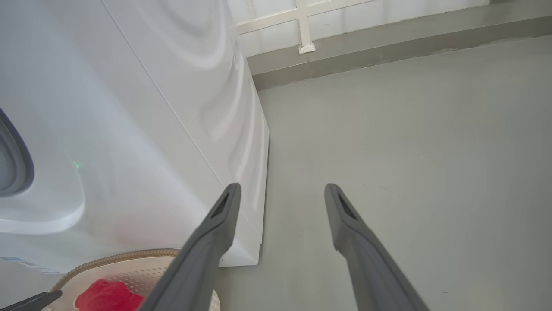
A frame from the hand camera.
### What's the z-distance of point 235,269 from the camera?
That's 42.3 cm.

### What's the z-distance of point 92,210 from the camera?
That's 26.3 cm.

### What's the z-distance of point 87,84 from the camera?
That's 14.1 cm.

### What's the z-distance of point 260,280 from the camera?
That's 40.0 cm.

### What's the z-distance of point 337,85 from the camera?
That's 79.2 cm.

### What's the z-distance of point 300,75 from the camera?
That's 86.2 cm.

